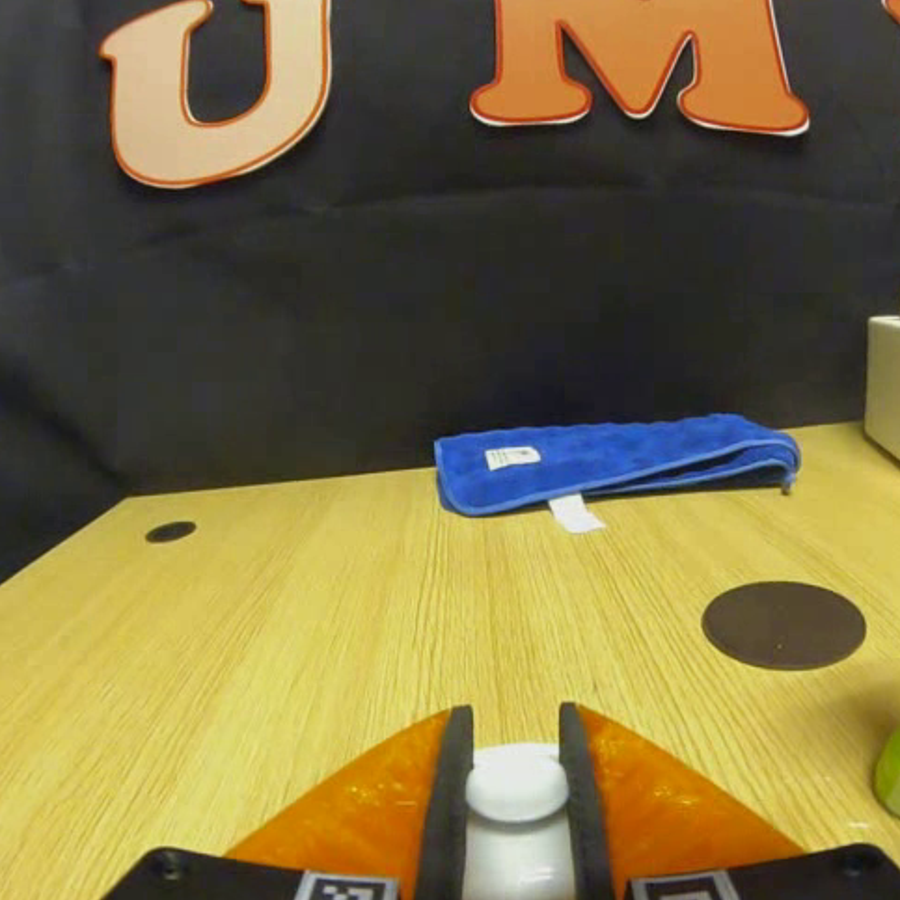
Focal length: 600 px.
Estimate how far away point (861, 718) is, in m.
0.22
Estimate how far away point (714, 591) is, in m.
0.37
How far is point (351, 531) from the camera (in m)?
0.56
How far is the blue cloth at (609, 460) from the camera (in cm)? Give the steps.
Real size ≈ 36.6 cm
Edge pixels: (439, 477), (793, 442)
Size in pixels = √((793 − 439)² + (477 − 442)²) = 356 px
Depth = focal length × real size / size in pixels = 600 × 36.6 / 356 = 61.7 cm
